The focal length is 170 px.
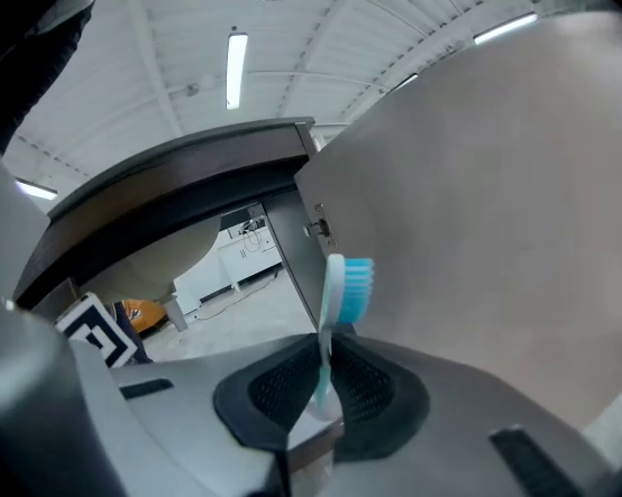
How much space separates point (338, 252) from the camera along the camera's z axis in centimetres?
24.0

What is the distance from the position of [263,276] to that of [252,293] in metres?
0.77

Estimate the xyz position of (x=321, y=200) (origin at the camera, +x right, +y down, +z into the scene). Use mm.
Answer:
(14, -65, 221)

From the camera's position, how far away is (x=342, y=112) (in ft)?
11.36

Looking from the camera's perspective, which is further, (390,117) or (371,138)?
(371,138)

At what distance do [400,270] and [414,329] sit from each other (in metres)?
0.08

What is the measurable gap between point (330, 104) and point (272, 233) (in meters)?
3.94

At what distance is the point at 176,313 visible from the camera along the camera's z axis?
0.35 metres

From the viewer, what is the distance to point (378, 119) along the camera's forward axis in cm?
11.0

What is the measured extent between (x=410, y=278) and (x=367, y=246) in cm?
5.9

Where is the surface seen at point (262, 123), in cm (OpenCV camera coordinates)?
(-7.2, -17.7, 20.8)

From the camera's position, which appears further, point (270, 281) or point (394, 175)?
point (270, 281)

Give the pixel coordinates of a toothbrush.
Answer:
(337, 303)

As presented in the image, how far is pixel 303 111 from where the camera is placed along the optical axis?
3062 mm

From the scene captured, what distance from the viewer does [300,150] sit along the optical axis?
0.24m

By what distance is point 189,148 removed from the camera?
17.6cm

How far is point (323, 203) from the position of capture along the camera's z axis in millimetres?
221

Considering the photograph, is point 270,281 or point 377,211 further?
point 270,281
